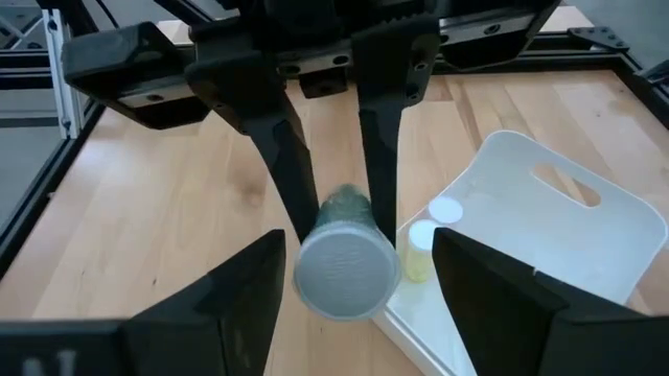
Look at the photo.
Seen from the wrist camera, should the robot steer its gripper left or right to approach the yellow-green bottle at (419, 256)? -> right
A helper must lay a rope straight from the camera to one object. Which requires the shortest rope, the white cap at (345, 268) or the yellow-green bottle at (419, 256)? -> the white cap
